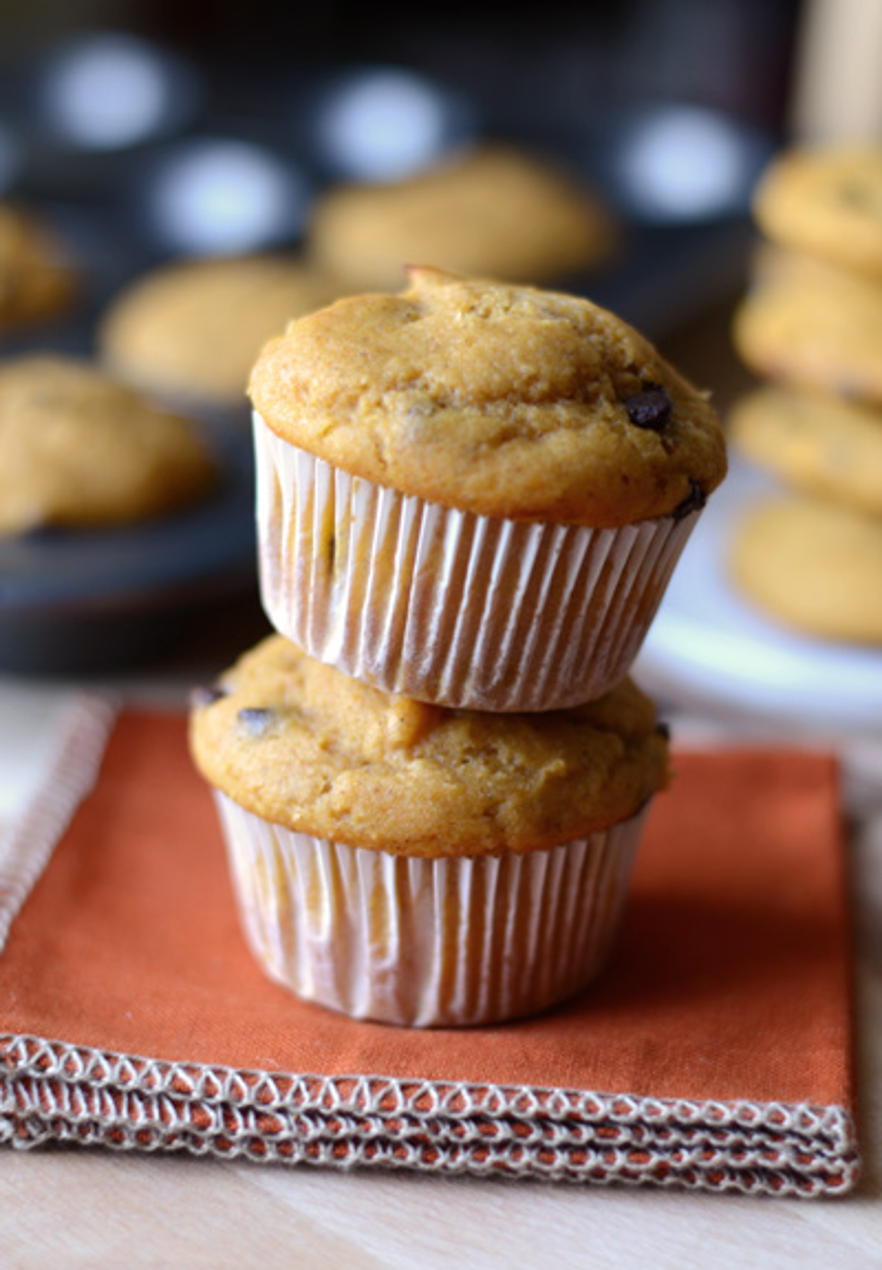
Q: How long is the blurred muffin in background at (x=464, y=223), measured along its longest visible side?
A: 0.081 metres
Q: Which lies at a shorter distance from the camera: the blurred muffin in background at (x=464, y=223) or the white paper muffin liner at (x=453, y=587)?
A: The white paper muffin liner
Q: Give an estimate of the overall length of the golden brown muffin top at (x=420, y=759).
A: 0.068 metres
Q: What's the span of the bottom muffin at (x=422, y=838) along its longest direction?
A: 0.064 metres
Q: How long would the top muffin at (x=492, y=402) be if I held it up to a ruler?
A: 0.064 metres
